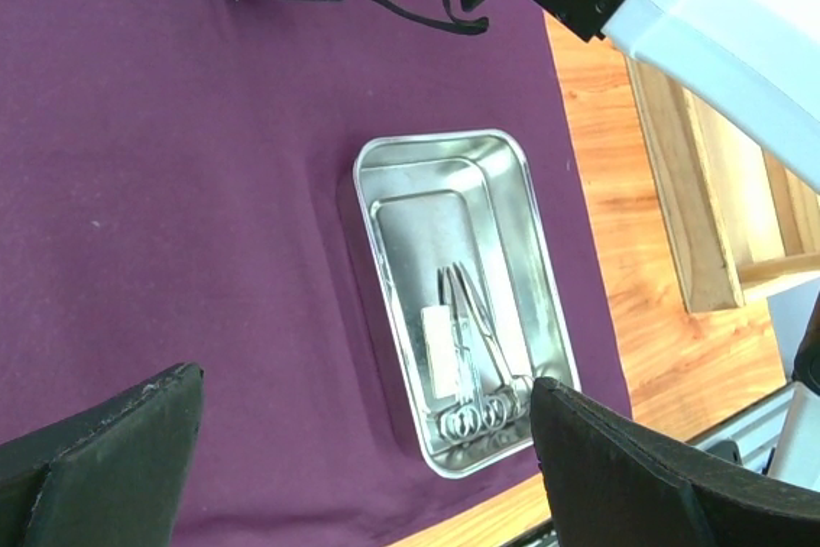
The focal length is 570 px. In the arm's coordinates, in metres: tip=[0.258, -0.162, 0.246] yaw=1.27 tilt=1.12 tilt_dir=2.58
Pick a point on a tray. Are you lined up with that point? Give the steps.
Tray: at (430, 201)
Going straight down, the gripper lands at: (194, 396)
Gap right in the picture ~ 0.172 m
Gap up in the picture ~ 0.161 m
Picture right, in the arm's axes = (cos(yaw), sin(yaw)) = (cos(1.27), sin(1.27)) = (0.296, 0.955)
Picture up, in the arm's axes = (-sin(yaw), cos(yaw)) = (-0.955, 0.296)
Move = gap right * picture right + gap up * picture up = 0.172 * (0.296, 0.955) + 0.161 * (-0.955, 0.296) = (-0.103, 0.212) m
New position = tip + move = (0.258, -0.162) + (-0.103, 0.212) = (0.155, 0.050) m
Distance to move = sqrt((-0.103)**2 + 0.212**2) = 0.236 m
Lined up (within 0.02 m)? 0.236 >= 0.02, so no
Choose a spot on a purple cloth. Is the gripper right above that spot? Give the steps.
Purple cloth: at (127, 143)
Going straight down, the gripper lands at: (194, 396)
Gap right in the picture ~ -0.054 m
Gap up in the picture ~ 0.153 m
Picture right, in the arm's axes = (cos(yaw), sin(yaw)) = (cos(1.27), sin(1.27)) = (0.296, 0.955)
Picture up, in the arm's axes = (-sin(yaw), cos(yaw)) = (-0.955, 0.296)
Move = gap right * picture right + gap up * picture up = -0.054 * (0.296, 0.955) + 0.153 * (-0.955, 0.296) = (-0.162, -0.006) m
New position = tip + move = (0.258, -0.162) + (-0.162, -0.006) = (0.096, -0.168) m
Distance to move = sqrt((-0.162)**2 + (-0.006)**2) = 0.162 m
Lined up (within 0.02 m)? 0.162 >= 0.02, so no
